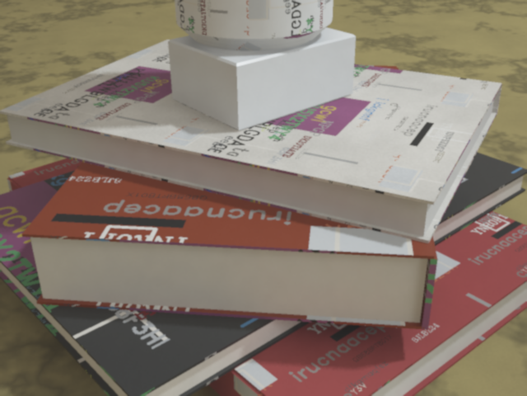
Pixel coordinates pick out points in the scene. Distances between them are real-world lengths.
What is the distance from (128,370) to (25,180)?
167 mm

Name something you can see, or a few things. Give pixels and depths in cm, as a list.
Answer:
- book [282, 161]: 21.9 cm

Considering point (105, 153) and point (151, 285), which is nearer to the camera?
point (151, 285)

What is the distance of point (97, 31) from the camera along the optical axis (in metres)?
0.65

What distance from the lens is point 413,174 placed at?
20.9 cm

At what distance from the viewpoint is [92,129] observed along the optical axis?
24.5 cm

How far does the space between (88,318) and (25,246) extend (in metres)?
0.06

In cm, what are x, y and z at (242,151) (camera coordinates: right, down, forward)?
(-0.7, -1.6, 22.6)

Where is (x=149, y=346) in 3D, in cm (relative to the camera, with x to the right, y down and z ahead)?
(-3.5, 4.6, 20.1)

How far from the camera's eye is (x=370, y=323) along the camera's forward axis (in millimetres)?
208

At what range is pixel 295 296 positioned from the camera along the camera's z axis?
209mm

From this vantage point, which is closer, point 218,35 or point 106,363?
point 106,363

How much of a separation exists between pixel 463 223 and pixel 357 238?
98mm

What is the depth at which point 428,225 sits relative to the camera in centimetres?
20.5

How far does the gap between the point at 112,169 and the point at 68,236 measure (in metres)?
0.05

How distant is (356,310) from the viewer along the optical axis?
0.21 metres

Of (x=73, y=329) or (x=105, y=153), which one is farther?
(x=105, y=153)

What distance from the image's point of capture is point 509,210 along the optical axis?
0.33 meters
